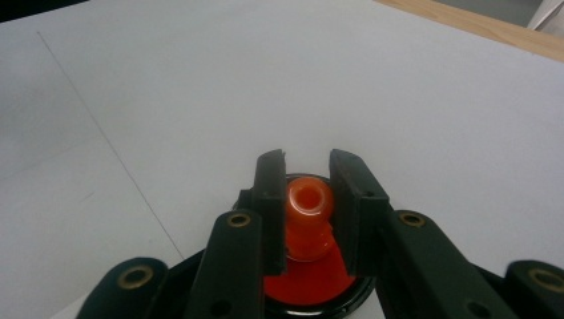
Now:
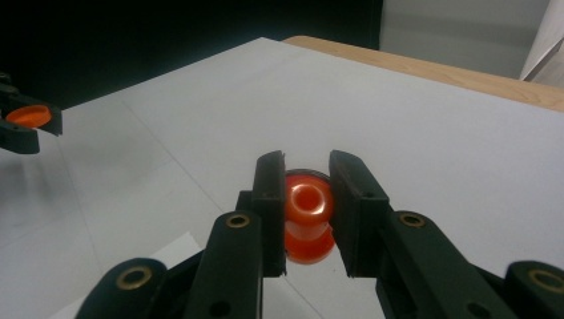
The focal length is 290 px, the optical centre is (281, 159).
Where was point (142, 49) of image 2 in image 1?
out of view
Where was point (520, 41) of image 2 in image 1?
out of view
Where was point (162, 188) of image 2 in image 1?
[78, 184]
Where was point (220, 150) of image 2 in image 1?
[175, 123]
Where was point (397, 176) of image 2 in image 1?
[448, 188]
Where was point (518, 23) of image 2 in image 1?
out of view
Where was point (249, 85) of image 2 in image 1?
[224, 23]
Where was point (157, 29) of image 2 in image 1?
out of view
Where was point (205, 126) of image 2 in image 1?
[156, 81]
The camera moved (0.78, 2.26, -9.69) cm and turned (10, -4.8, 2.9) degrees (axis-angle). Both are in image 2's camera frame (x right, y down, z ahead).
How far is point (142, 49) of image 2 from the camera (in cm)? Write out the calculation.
Same point in image 1: out of view, so can't triangulate
Depth ≈ 61.3 cm
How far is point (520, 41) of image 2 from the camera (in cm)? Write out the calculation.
Same point in image 1: out of view, so can't triangulate
Depth ≈ 123.3 cm
